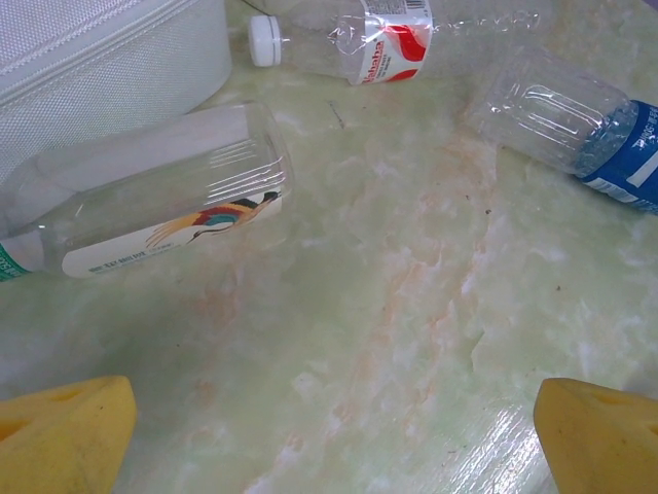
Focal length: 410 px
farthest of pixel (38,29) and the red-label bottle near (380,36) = the red-label bottle near (380,36)
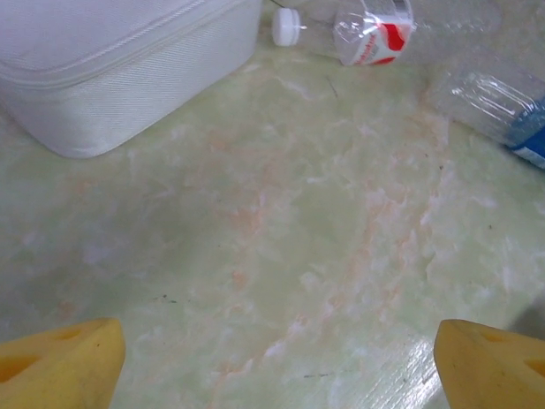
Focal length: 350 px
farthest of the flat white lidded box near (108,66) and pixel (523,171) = pixel (523,171)
